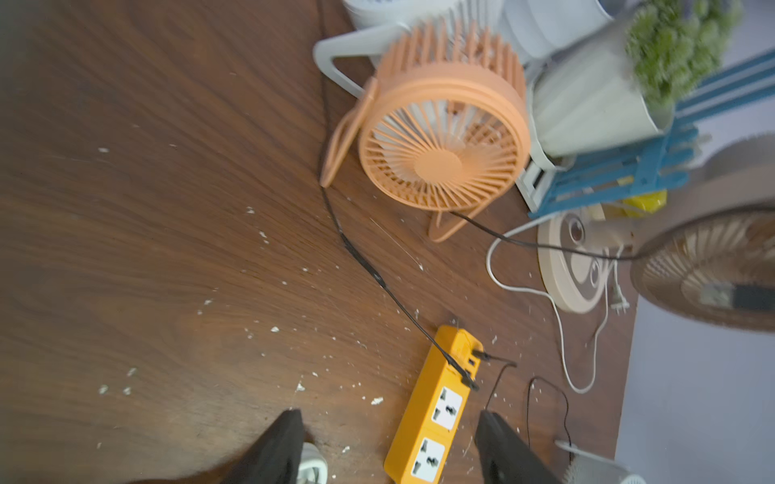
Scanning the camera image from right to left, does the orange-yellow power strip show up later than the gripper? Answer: No
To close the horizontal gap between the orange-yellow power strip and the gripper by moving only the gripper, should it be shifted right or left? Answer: Right
